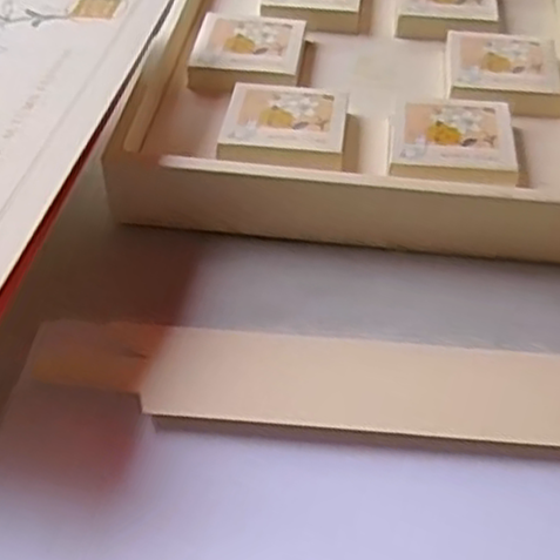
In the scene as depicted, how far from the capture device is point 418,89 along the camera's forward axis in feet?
2.178

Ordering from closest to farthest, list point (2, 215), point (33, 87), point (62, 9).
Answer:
point (2, 215)
point (33, 87)
point (62, 9)

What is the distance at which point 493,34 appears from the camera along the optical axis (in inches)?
26.81

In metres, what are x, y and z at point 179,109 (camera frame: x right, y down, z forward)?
(-0.079, -0.132, 0.644)

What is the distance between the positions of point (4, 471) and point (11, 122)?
0.663ft

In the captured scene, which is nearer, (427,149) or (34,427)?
(34,427)

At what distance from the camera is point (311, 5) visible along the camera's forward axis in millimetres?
722

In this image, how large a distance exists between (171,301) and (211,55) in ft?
0.689

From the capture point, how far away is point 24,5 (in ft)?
1.975

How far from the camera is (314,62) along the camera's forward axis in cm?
68.8

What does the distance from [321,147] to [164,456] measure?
0.764 feet

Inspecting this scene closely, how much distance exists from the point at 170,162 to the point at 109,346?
128 millimetres

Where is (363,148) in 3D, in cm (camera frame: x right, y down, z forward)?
(6.0, -9.5, 59.9)

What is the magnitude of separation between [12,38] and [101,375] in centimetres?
25.0

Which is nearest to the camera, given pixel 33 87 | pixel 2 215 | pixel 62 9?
pixel 2 215

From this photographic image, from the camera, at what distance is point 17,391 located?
49.4 centimetres

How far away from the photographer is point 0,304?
0.401 meters

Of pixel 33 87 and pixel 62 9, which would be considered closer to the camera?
pixel 33 87

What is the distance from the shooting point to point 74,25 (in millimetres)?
582

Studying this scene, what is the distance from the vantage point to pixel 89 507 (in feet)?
1.461

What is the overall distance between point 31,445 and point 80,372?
0.049 metres

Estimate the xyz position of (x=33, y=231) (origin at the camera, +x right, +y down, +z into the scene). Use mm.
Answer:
(-125, -25, 428)
